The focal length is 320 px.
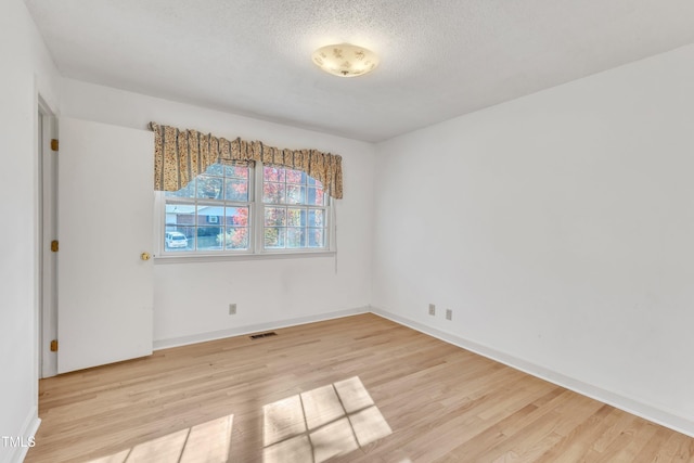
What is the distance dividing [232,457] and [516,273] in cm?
271

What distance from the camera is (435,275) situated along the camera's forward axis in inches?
152

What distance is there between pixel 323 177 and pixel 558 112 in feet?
8.60

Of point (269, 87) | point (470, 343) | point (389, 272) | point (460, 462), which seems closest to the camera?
point (460, 462)

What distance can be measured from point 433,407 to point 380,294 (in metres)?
2.42

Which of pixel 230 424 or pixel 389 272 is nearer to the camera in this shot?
pixel 230 424

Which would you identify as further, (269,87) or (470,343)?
(470,343)

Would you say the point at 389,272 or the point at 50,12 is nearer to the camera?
the point at 50,12

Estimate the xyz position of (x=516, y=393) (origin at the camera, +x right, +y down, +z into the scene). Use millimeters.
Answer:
(1333, 1269, 2539)

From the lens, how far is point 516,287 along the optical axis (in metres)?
3.06

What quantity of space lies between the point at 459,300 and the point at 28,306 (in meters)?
3.56

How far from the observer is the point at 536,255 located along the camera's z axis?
2910 mm

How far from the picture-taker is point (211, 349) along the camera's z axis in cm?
331

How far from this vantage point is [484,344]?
331cm

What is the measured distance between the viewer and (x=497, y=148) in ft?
10.6

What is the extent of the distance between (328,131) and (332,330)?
255 centimetres

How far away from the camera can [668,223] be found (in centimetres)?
219

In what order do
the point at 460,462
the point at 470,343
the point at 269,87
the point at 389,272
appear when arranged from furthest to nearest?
the point at 389,272, the point at 470,343, the point at 269,87, the point at 460,462

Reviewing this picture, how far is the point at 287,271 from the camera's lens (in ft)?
13.5

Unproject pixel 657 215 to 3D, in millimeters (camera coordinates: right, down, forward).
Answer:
(2145, -112, 2232)

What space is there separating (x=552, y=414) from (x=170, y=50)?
373cm

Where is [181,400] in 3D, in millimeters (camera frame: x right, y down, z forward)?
(-1206, 1233, 2357)

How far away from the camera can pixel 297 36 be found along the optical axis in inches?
83.0
